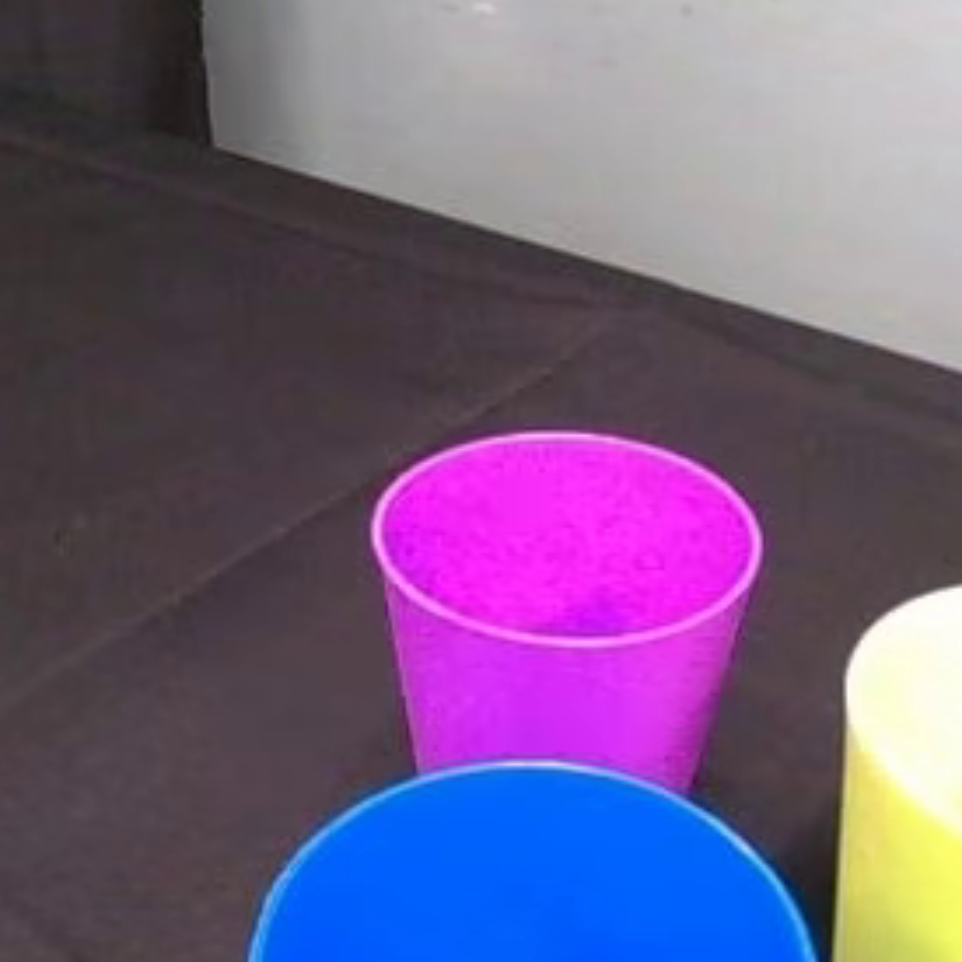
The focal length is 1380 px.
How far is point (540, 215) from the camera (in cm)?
86.7
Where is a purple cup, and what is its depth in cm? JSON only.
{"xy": [568, 575], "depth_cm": 26.9}
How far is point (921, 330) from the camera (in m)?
0.73
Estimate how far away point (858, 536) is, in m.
0.37
